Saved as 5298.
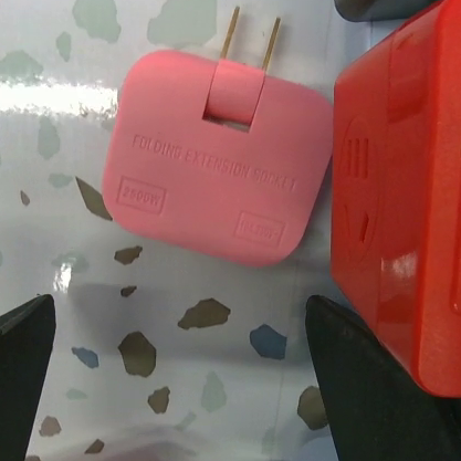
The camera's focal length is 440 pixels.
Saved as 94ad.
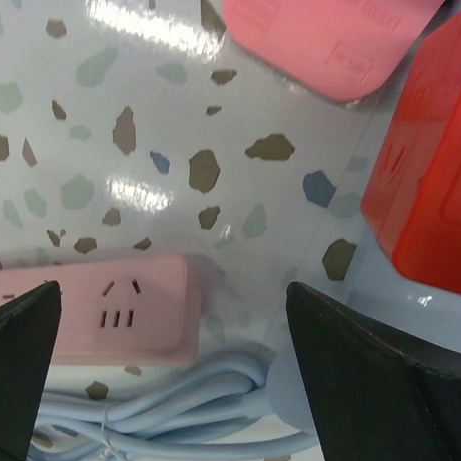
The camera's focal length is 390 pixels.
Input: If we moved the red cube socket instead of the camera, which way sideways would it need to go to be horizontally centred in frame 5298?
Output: left
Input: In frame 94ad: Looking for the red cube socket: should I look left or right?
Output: right
